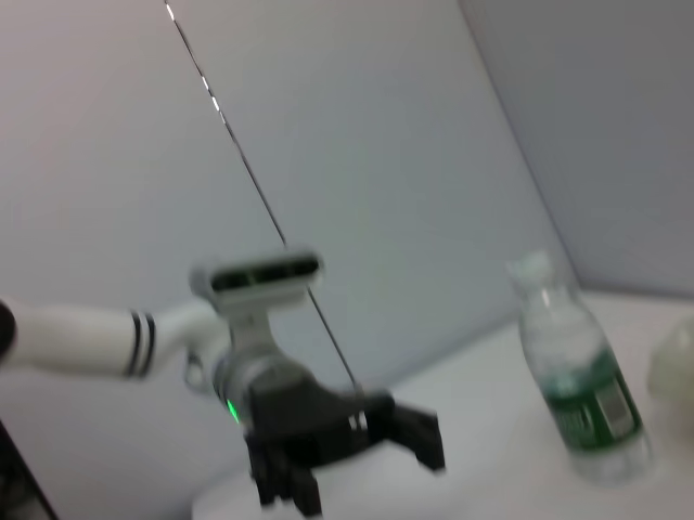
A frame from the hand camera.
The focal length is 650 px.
When the desk @ (x=477, y=444) and the point at (x=139, y=423) are compared by distance to the camera, the closer is the desk @ (x=477, y=444).
The photo places the point at (x=509, y=302) at a depth of 37.4 inches.
The distance between the lens and the point at (x=538, y=138) is 34.9 inches.
Measured in 3D, the distance from the point at (x=509, y=302) to the desk @ (x=477, y=444) is 14.3 inches.
Between the point at (x=550, y=222) and the point at (x=527, y=251), the distance is 2.2 inches.
